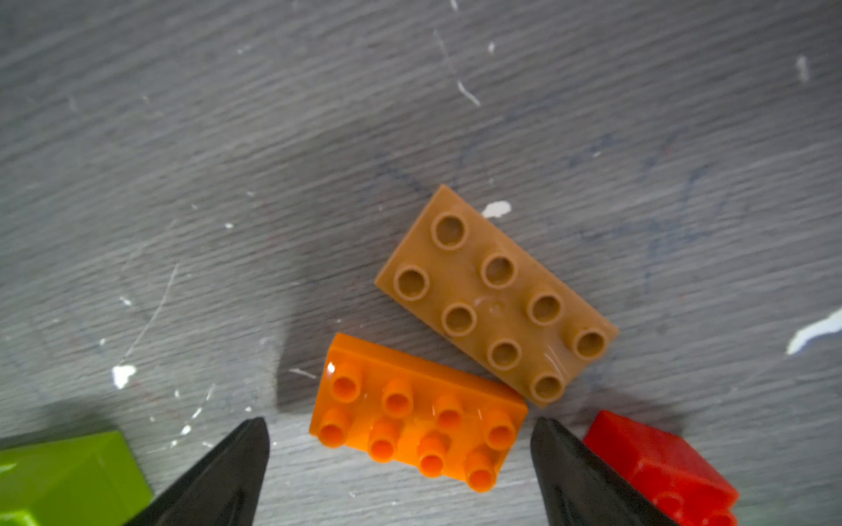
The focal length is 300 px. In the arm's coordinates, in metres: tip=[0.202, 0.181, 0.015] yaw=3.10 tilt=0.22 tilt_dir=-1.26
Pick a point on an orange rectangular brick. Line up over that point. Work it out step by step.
Orange rectangular brick: at (431, 417)
Going straight down, the gripper lands at: (411, 432)
Gap right in the image ≈ 0.007 m
Gap up in the image ≈ 0.009 m
Image right, in the arm's axes = (cos(yaw), sin(yaw)) = (cos(3.10), sin(3.10)) = (-0.999, 0.042)
Image up, in the arm's axes = (-sin(yaw), cos(yaw)) = (-0.042, -0.999)
Move = gap right × image right + gap up × image up = 0.007 × (-0.999, 0.042) + 0.009 × (-0.042, -0.999) = (-0.007, -0.009) m
Goal = tip + move = (0.202, 0.181) + (-0.007, -0.009) = (0.195, 0.172) m
Length of the move = √((-0.007)² + (-0.009)²) = 0.011 m
Lined up already (within 0.02 m)? 0.011 < 0.02, so yes
